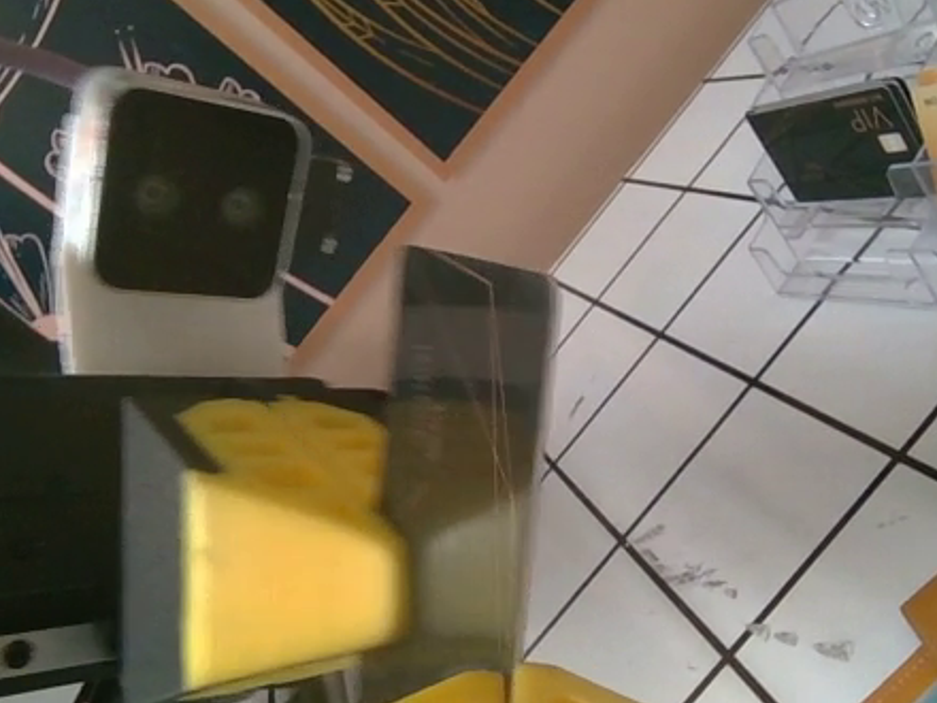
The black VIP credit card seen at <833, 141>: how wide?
1.9 inches
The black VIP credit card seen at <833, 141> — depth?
14.3 inches
